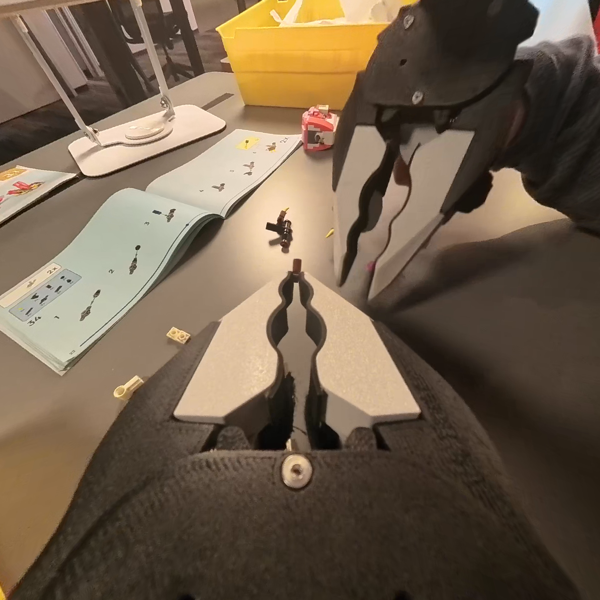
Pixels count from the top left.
| camera-to-dark grey sleeve at (558, 130) distance | 163 millimeters |
| pixel (509, 87)–the shiny round screw at (296, 470) distance | 182 millimeters |
| farther one between the shiny round screw at (296, 470) and pixel (20, 73) | Pixel (20, 73) |
| camera depth of pixel (509, 87) | 119 millimeters |
| pixel (383, 218) depth estimate | 255 millimeters |
| distance between pixel (374, 207) and the dark grey sleeve at (558, 130) | 122 millimeters |
| pixel (374, 207) depth (from camera) | 187 millimeters |
| pixel (542, 47)-to-pixel (7, 24) depth gap | 2220 millimeters |
